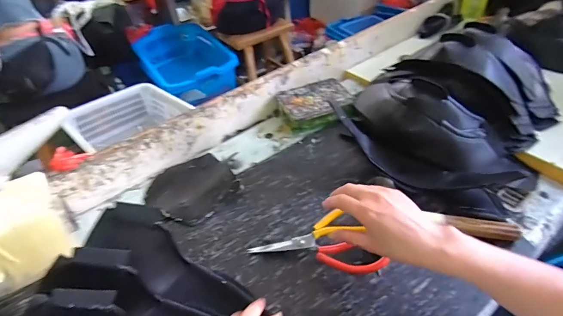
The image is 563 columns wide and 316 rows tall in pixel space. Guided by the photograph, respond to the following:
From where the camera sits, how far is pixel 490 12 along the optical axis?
1.236m

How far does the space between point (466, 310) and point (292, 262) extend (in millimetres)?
227

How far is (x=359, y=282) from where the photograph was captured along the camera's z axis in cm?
46.1

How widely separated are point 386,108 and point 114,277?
50.0 cm

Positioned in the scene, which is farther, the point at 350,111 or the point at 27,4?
the point at 27,4

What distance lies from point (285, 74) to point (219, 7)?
124.3 cm

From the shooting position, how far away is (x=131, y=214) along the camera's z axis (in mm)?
377

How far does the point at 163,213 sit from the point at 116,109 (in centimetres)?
98.2

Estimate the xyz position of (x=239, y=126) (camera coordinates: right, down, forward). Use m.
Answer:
(-0.094, -0.069, 0.745)

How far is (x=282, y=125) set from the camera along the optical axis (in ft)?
2.431

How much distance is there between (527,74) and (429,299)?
1.796 feet

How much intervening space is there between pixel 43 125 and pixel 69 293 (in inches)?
9.74

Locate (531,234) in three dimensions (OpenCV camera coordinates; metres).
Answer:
(0.381, 0.117, 0.514)

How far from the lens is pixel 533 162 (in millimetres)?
628

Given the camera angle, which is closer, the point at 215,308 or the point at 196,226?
the point at 215,308

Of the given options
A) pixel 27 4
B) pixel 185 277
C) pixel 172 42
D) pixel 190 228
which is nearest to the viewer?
pixel 185 277

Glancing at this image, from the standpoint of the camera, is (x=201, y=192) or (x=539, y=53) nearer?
(x=201, y=192)

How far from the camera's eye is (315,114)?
27.73 inches

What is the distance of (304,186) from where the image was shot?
0.586 metres

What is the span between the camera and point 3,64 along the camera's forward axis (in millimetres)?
1285

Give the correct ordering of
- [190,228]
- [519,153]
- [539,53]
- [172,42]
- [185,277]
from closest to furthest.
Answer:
[185,277], [190,228], [519,153], [539,53], [172,42]

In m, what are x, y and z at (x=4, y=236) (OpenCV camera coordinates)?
(-0.361, 0.103, 0.439)

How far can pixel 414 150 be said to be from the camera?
60.2 cm
